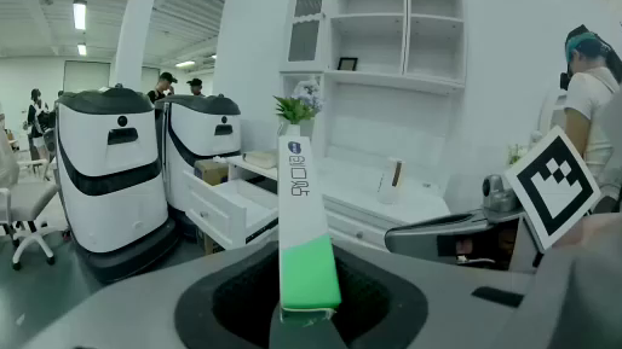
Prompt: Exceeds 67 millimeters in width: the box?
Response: no

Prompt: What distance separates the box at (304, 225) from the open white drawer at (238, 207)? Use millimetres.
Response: 461 millimeters

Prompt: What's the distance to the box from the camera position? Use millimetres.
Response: 100 millimeters

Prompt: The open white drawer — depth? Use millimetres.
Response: 516 millimeters

